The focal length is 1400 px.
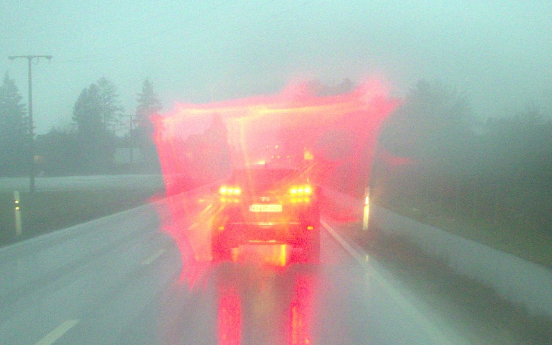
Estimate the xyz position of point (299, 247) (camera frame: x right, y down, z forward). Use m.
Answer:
(0.36, 1.14, 21.55)

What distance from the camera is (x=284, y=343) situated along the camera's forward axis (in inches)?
843

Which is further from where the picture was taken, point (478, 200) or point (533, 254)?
point (478, 200)

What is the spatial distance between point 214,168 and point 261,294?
2.06 metres

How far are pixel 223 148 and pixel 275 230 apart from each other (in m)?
1.48

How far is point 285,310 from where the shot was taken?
21.5 m

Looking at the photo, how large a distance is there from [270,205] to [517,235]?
14362 millimetres

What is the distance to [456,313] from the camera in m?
15.3

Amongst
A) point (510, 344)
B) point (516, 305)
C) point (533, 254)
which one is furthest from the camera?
point (533, 254)

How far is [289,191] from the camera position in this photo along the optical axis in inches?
846

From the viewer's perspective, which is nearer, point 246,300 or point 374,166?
point 246,300

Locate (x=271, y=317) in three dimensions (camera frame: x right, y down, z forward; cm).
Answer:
(-7, 221, 2145)

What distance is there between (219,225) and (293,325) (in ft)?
6.20

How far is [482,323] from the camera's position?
1439cm

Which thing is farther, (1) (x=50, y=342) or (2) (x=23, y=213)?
(2) (x=23, y=213)

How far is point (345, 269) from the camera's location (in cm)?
2140

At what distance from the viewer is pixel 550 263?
26.0 meters

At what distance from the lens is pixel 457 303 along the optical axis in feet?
56.2

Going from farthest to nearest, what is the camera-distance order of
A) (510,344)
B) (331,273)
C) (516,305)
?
(331,273), (516,305), (510,344)

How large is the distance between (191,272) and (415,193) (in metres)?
13.8

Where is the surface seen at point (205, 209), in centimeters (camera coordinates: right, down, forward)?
(-108, 57, 2142)

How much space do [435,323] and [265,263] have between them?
26.0 ft

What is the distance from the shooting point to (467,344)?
12.0 m
